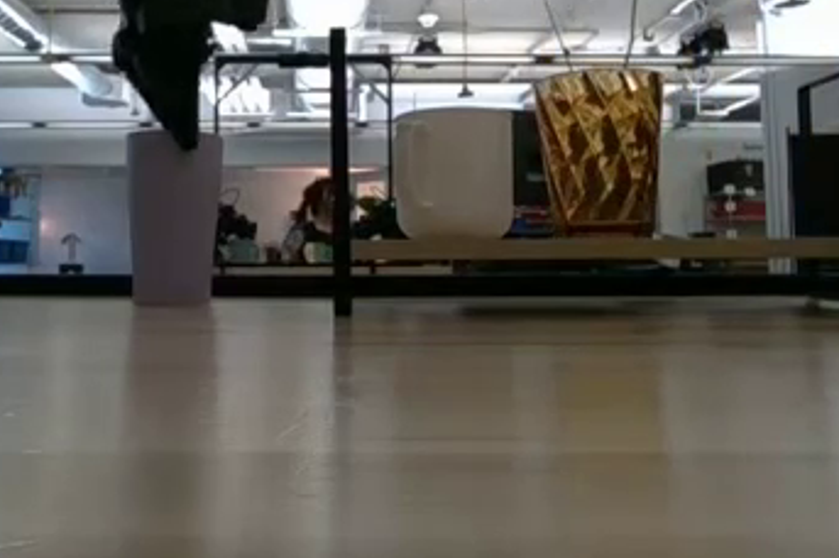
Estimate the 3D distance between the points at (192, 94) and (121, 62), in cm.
9.4
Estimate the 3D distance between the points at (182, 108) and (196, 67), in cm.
3.2
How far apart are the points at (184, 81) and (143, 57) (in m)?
0.040
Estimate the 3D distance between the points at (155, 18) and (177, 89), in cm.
8.4
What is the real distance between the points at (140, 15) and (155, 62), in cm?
6.3
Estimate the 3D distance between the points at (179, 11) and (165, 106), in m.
0.090
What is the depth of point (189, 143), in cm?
58.7
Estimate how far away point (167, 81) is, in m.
0.572
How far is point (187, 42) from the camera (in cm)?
56.0
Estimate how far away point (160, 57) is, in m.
0.555
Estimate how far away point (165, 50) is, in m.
0.553
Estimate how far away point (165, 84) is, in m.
0.570
